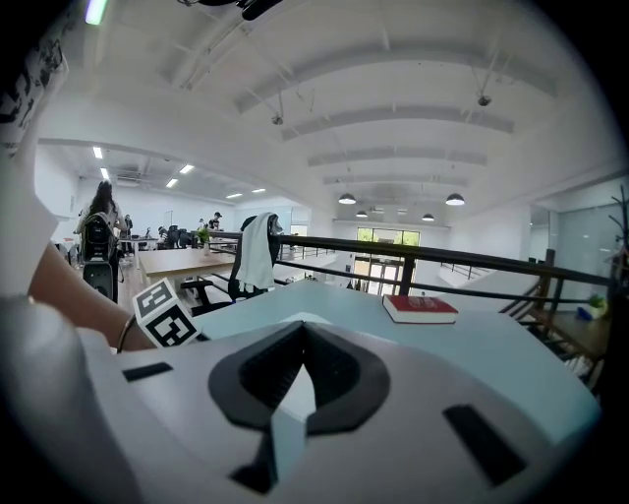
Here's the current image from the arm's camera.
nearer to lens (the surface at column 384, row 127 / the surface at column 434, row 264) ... The surface at column 384, row 127
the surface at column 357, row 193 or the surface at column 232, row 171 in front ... The surface at column 232, row 171
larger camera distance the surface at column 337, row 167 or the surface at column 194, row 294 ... The surface at column 337, row 167
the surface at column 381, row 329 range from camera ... 0.4 m
